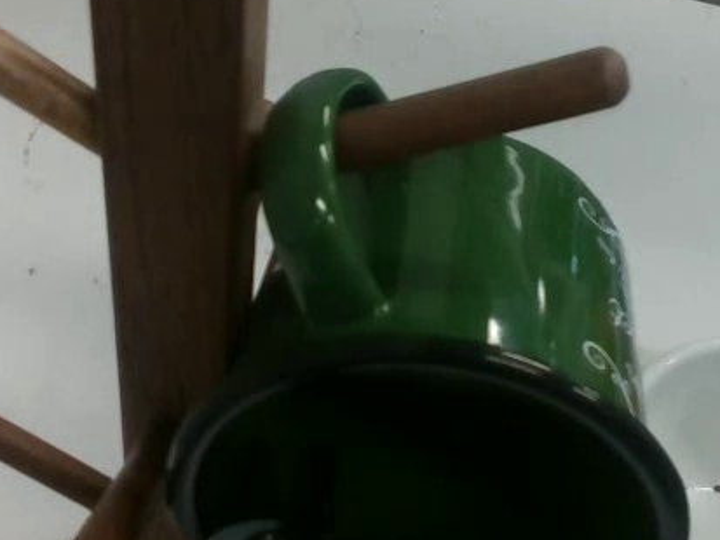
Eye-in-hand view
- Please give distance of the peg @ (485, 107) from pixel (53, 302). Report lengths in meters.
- roughly 0.38 m
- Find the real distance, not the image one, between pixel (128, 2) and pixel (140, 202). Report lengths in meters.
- roughly 0.04 m
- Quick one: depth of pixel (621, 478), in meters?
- roughly 0.17 m
